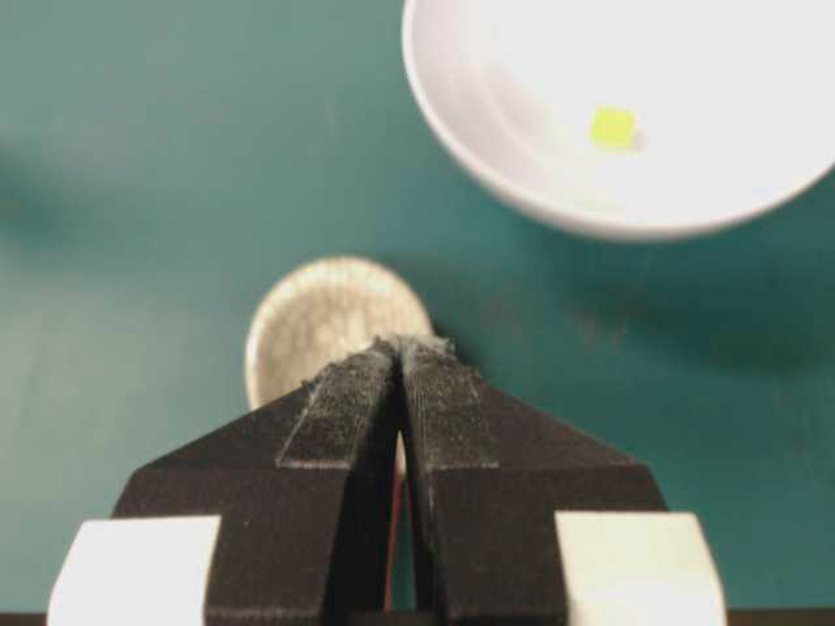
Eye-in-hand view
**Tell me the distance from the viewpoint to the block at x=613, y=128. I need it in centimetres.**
That's 32.3 centimetres.

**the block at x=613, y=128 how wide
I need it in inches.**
About 0.6 inches across.

